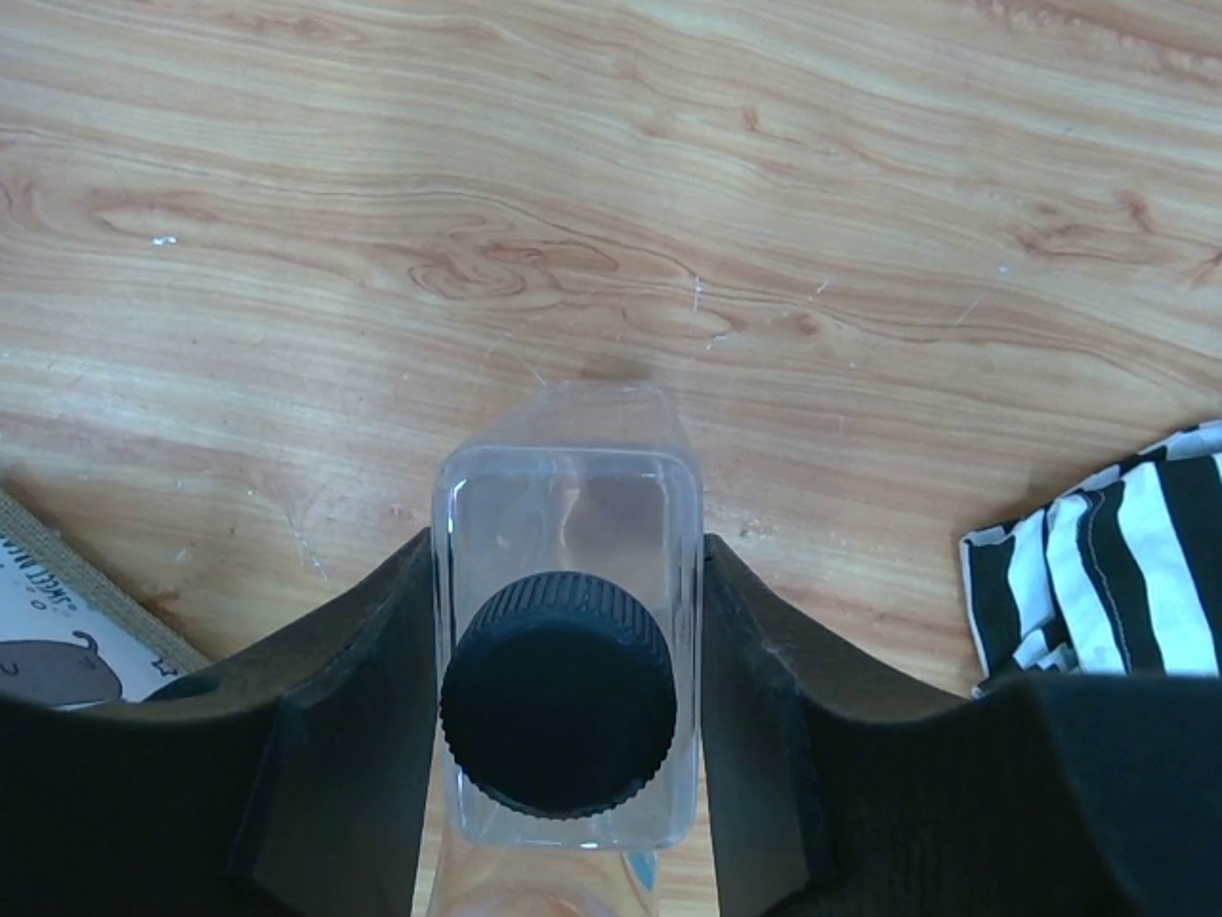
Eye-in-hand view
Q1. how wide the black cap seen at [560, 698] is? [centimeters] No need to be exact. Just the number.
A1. 3

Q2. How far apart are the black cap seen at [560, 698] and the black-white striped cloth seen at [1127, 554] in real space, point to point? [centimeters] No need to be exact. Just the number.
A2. 29

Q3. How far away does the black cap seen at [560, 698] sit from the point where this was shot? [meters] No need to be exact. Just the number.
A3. 0.11

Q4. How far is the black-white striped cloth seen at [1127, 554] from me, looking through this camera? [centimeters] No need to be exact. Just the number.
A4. 30

